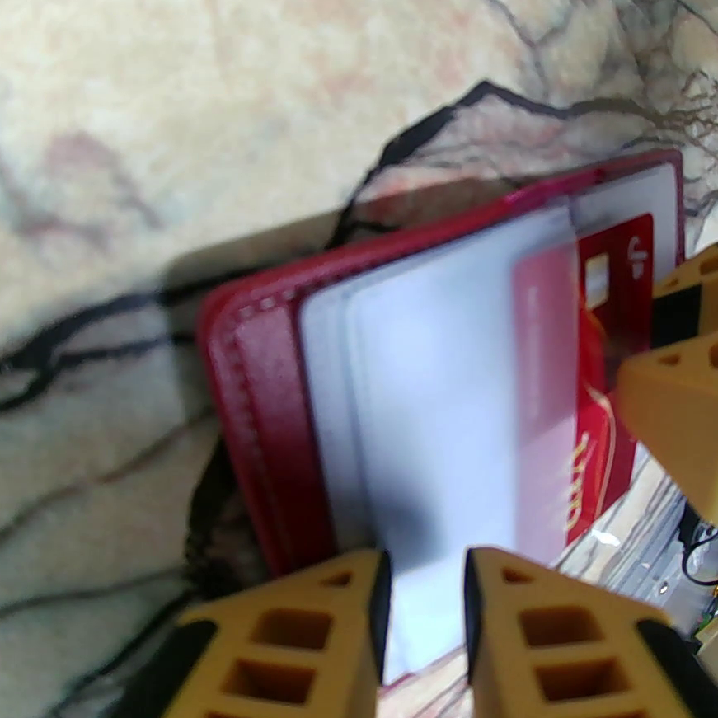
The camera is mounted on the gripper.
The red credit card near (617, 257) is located 3 in from the end effector's fingertips.
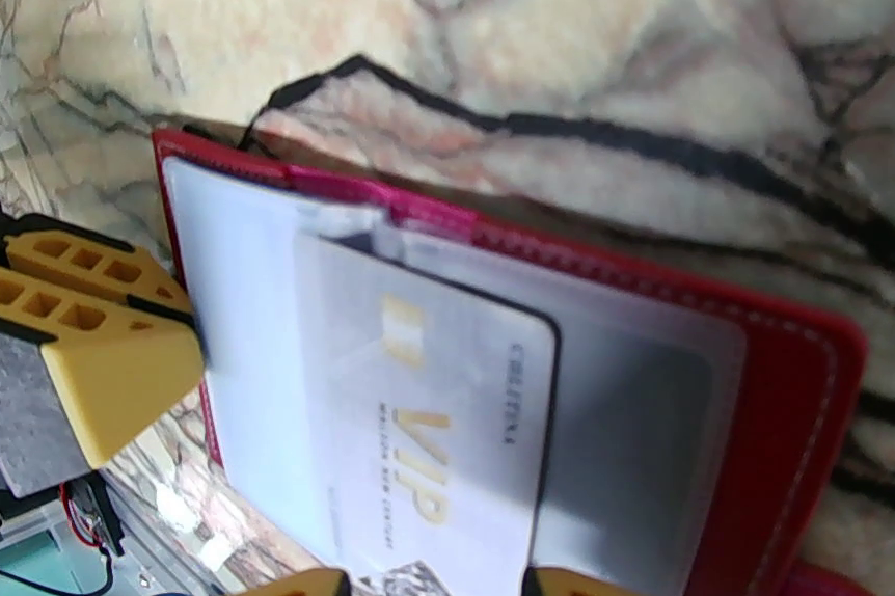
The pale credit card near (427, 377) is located 1 in from the end effector's fingertips.
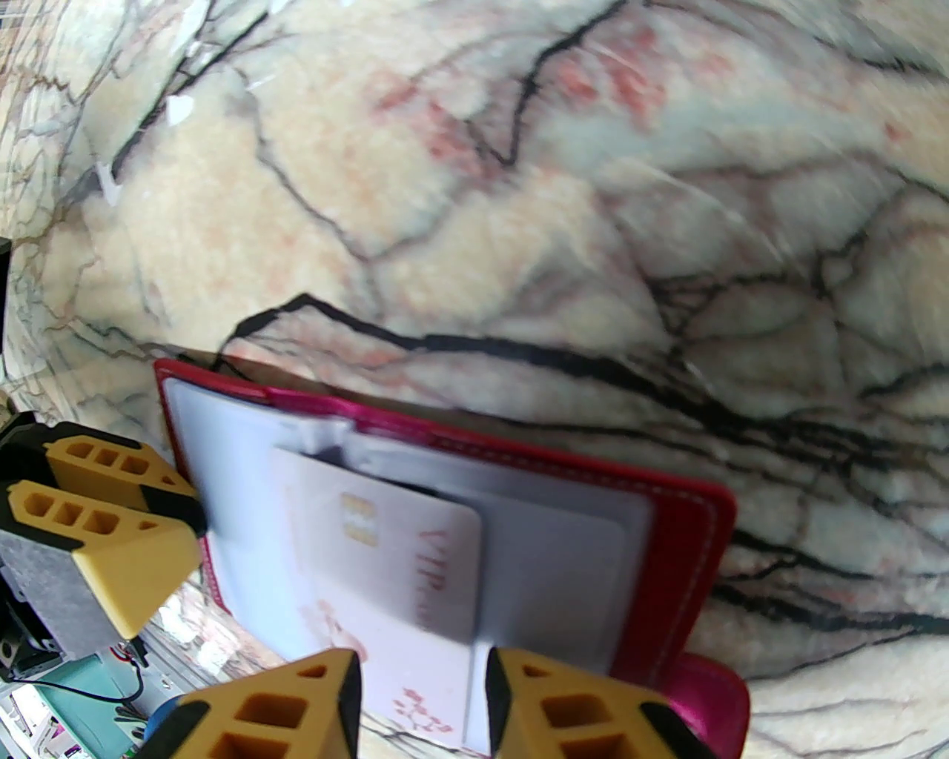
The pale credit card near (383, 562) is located 1 in from the end effector's fingertips.
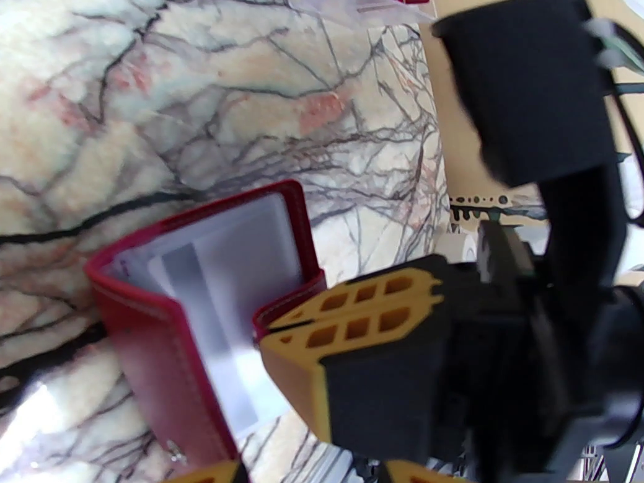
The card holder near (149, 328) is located 2 in from the end effector's fingertips.
